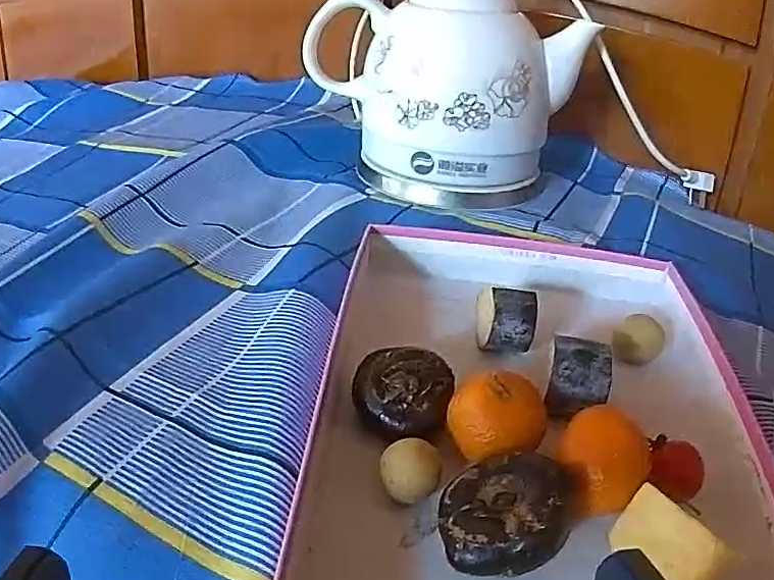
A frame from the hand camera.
**Question:** For my depth test, please say which of the white kettle and the dark round fruit at pixel (502, 514) is the farther object.
**Answer:** That would be the white kettle.

**Question:** How wide must the gripper open to fit around the small yellow fruit at pixel (412, 468)?
**Answer:** The small yellow fruit at pixel (412, 468): about 0.9 inches.

